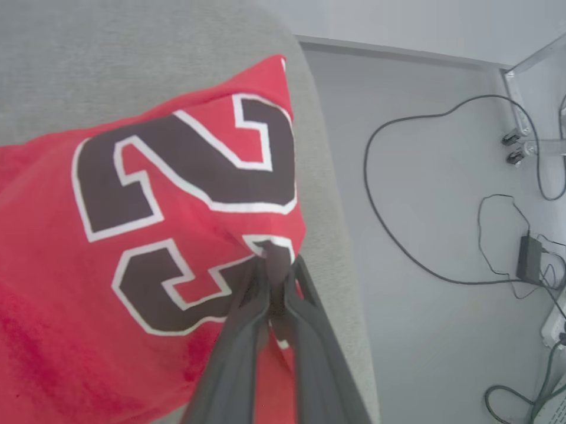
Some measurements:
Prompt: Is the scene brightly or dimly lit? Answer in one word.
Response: Brightly

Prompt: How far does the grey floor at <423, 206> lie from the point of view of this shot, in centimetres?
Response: 77.3 cm

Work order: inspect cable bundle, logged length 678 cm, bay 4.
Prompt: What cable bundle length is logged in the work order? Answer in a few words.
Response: 678 cm

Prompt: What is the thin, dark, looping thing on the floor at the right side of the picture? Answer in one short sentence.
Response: It is a dark cable lying on the floor.

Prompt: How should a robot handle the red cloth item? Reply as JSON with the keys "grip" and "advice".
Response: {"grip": "gentle pinch on a fold", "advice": "Lift it slowly so the fabric does not snag or drag."}

